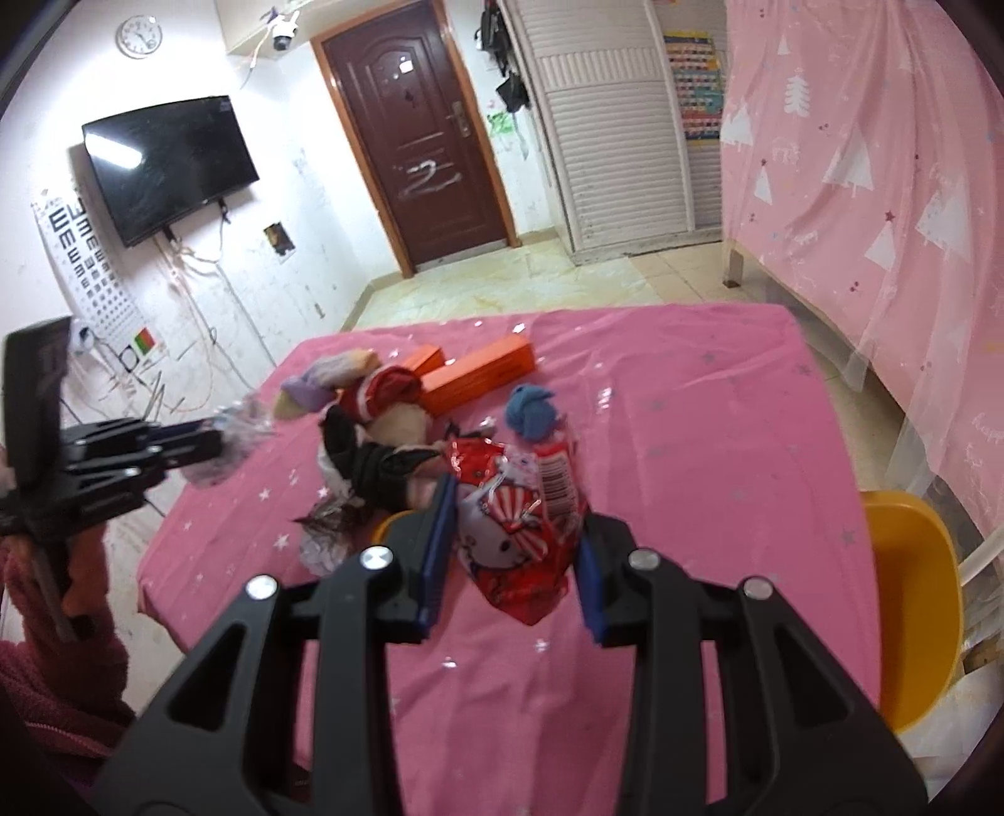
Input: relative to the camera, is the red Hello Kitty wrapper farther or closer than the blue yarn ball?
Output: closer
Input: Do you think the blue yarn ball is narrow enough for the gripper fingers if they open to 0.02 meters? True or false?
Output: false
